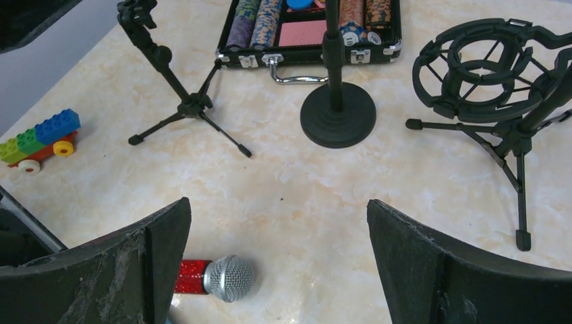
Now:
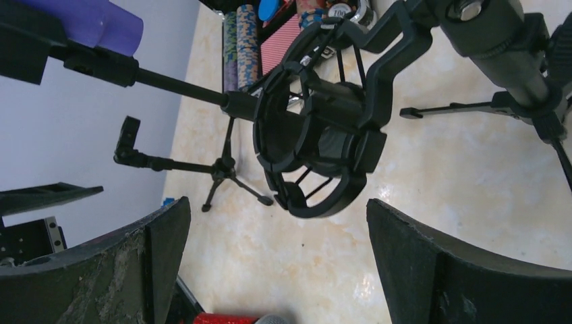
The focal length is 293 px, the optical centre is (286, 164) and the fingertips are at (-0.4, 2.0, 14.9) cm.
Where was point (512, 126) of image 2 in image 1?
[473, 152]
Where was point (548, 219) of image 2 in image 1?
[486, 207]
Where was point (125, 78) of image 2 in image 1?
out of view
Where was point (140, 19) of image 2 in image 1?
out of view
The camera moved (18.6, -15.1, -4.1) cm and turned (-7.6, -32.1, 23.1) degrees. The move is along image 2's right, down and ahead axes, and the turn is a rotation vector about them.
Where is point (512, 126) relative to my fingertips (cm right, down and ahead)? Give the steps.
Same point in image 1: (473, 152)
Lens distortion: small
With the camera's turn undone = (473, 152) rotated by (7.6, 32.1, -23.1) degrees = (857, -121)
Disparity in x = 857 - 512 = 345 px
Pixels from centre = 857 - 286 = 571 px
Depth = (focal length * move right - pixels from centre * move ahead) / disparity = (293 * 18.6 - 571 * (-4.1)) / 345 = (5449.8 - (-2341.1)) / 345 = 7790.9 / 345 = 22.6 cm
Right of the camera ≈ 17.7 cm
Down from the camera ≈ -2.9 cm
Offset = (right, down, depth) - fingertips = (17.7, -2.9, 22.6) - (-0.4, 2.0, 14.9) = (18.1, -4.9, 7.7) cm
If I closed now, would that point be between the fingertips? no
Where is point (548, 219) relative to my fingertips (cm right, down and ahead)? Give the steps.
Same point in image 1: (486, 207)
Lens distortion: small
With the camera's turn undone = (486, 207) rotated by (7.6, 32.1, -23.1) degrees = (951, -37)
Disparity in x = 951 - 548 = 403 px
Pixels from centre = 951 - 286 = 665 px
Depth = (focal length * move right - pixels from centre * move ahead) / disparity = (293 * 18.6 - 665 * (-4.1)) / 403 = (5449.8 - (-2726.5)) / 403 = 8176.3 / 403 = 20.3 cm
Right of the camera ≈ 18.4 cm
Down from the camera ≈ 3.9 cm
Offset = (right, down, depth) - fingertips = (18.4, 3.9, 20.3) - (-0.4, 2.0, 14.9) = (18.8, 1.9, 5.4) cm
If I closed now, would that point be between the fingertips? no
